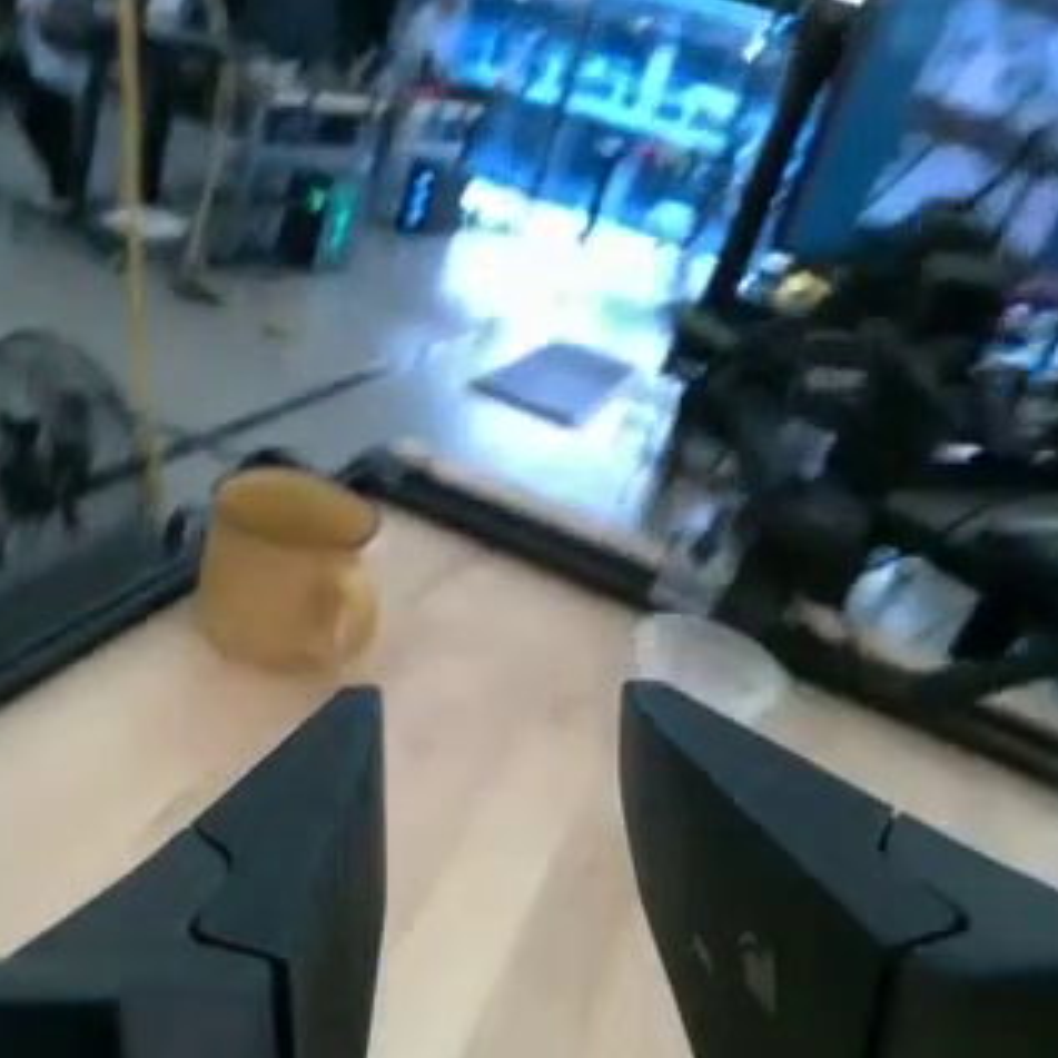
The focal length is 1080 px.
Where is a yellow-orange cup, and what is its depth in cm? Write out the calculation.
Pixel: (288, 562)
Edge pixels: (284, 672), (291, 465)
Span in pixels = sqrt((291 - 284)^2 + (672 - 465)^2) = 207 px
Physical span: about 14.0 cm
Depth = focal length * physical span / span in pixels = 1080 * 14.0 / 207 = 73.0 cm
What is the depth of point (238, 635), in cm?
70.2
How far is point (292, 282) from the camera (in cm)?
537.6
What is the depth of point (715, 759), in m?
0.086
